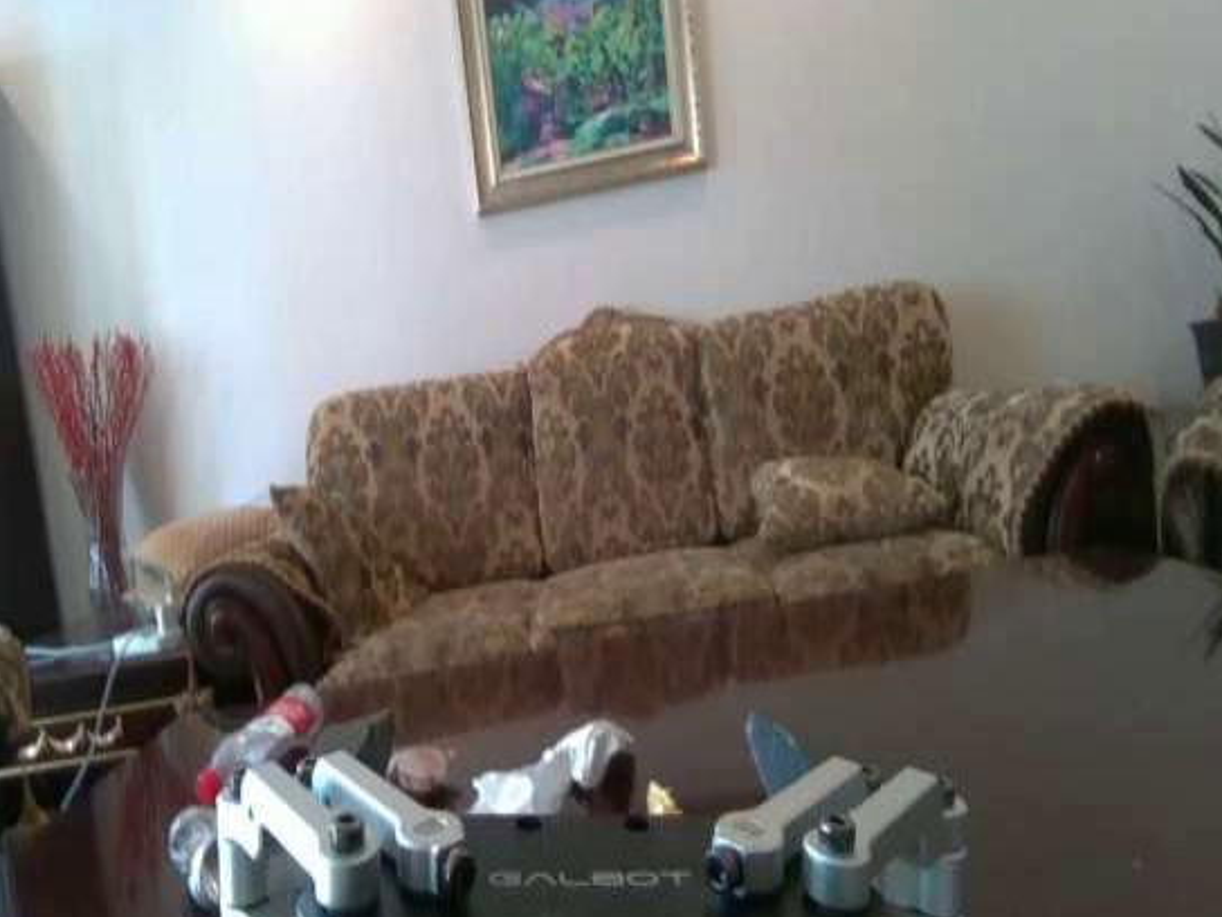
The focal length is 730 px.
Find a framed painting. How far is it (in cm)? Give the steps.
Location: (578, 41)
Opposite edges: (468, 82), (693, 58)
Size in pixels = √((693 − 468)² + (82 − 58)²) = 226 px
Actual size ≈ 76.9 cm
Distance from the camera = focal length × actual size / size in pixels = 730 × 76.9 / 226 = 248.4 cm
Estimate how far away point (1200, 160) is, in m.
2.366
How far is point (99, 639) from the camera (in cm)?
207.5
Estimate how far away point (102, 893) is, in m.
0.768
